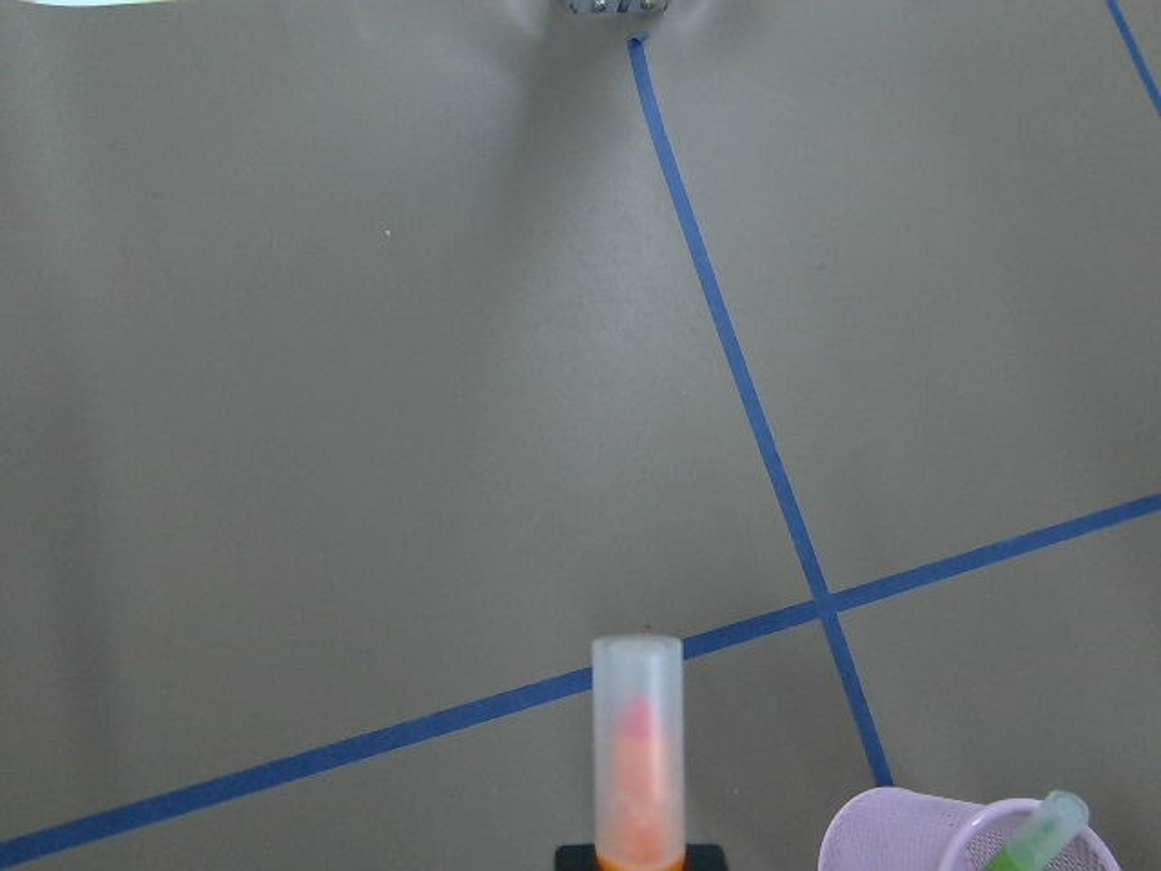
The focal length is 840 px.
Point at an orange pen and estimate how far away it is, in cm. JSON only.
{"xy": [635, 764], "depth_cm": 17.1}
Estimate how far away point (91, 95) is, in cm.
42.9
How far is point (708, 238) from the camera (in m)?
0.490
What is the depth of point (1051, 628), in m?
0.470
